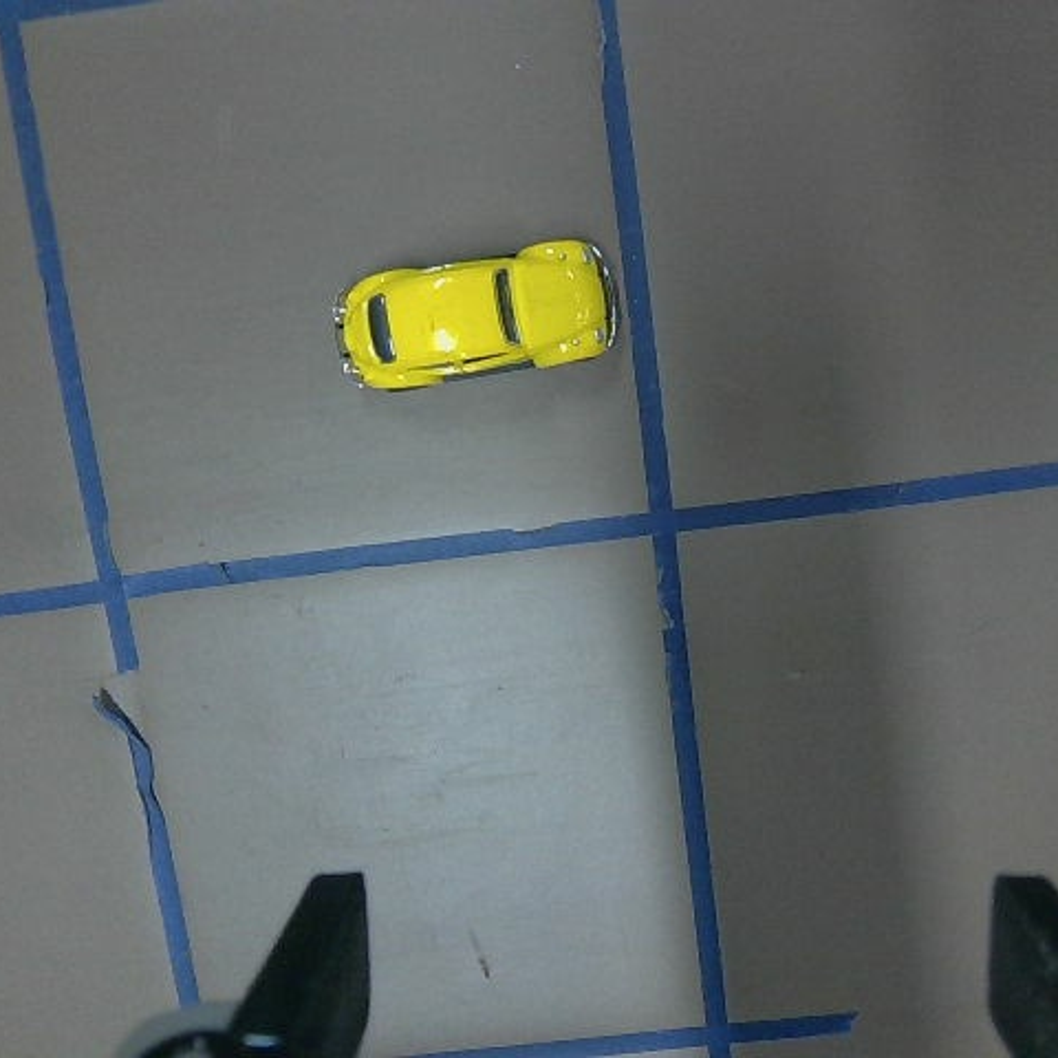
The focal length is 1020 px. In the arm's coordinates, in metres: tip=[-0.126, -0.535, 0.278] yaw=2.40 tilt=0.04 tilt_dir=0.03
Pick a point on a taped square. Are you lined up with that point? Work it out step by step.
Taped square: at (411, 772)
Where the gripper would land: (640, 576)
Gap right in the picture ≈ -0.104 m
Gap up in the picture ≈ -0.088 m
Picture right, in the arm's axes = (cos(yaw), sin(yaw)) = (cos(2.40), sin(2.40)) = (-0.737, 0.675)
Picture up, in the arm's axes = (-sin(yaw), cos(yaw)) = (-0.675, -0.737)
Move = gap right * picture right + gap up * picture up = -0.104 * (-0.737, 0.675) + (-0.088) * (-0.675, -0.737) = (0.136, -0.005) m
Target = tip + move = (-0.126, -0.535) + (0.136, -0.005) = (0.010, -0.540) m
Distance to move = sqrt(0.136^2 + (-0.005)^2) = 0.136 m
Lined up (within 0.02 m)? 0.136 >= 0.02, so no
